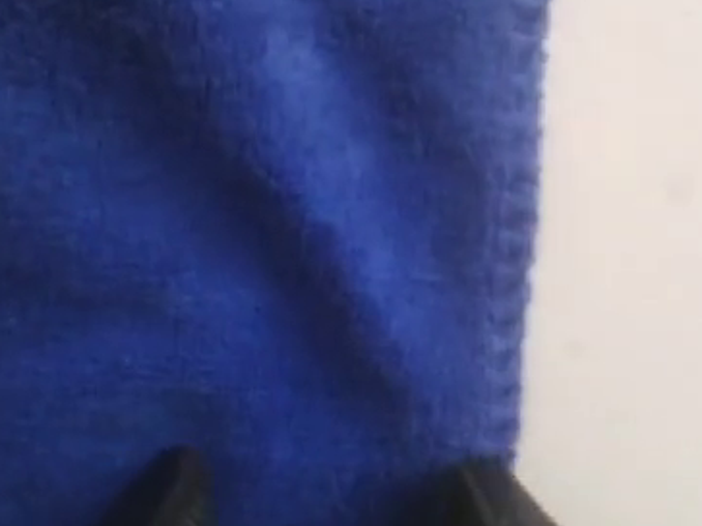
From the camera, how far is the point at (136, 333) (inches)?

4.6in or so.

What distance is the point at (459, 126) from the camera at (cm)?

About 11.5cm from the camera.

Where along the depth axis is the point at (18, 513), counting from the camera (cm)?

12.1cm from the camera.

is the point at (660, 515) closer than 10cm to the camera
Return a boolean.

false

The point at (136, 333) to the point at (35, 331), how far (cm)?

About 1.2cm, straight-line.

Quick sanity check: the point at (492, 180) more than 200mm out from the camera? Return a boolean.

false

